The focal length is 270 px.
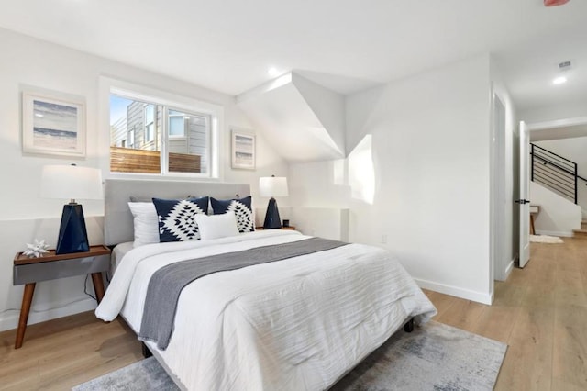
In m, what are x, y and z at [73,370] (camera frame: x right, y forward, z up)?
(-1.40, 1.76, -1.12)

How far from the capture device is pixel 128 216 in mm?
2732

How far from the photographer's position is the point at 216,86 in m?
3.57

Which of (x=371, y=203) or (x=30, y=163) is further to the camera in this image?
(x=371, y=203)

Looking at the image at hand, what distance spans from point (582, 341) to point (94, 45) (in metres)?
4.76

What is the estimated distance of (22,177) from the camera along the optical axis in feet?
7.77

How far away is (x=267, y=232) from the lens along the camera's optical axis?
2.94 meters

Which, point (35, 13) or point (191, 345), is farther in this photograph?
point (35, 13)

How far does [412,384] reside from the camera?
159 centimetres

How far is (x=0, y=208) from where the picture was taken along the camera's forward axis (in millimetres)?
2266

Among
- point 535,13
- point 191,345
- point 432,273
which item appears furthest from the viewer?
point 432,273

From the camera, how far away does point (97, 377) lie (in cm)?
167

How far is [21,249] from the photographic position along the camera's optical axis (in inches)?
90.9

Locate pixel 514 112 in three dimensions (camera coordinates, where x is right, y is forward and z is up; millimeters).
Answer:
(3319, 4137, 1249)

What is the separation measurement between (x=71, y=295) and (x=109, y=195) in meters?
0.98

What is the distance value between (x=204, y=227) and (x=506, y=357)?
99.5 inches

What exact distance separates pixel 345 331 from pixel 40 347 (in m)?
2.22

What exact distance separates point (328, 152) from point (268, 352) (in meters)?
3.19

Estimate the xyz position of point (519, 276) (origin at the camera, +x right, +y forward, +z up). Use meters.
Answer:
(2.96, 3.60, -1.06)

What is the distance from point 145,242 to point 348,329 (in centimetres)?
191

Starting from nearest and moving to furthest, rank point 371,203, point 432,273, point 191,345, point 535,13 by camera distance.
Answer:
point 191,345, point 535,13, point 432,273, point 371,203

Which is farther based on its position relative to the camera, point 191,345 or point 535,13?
point 535,13

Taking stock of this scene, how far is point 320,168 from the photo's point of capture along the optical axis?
4.30m
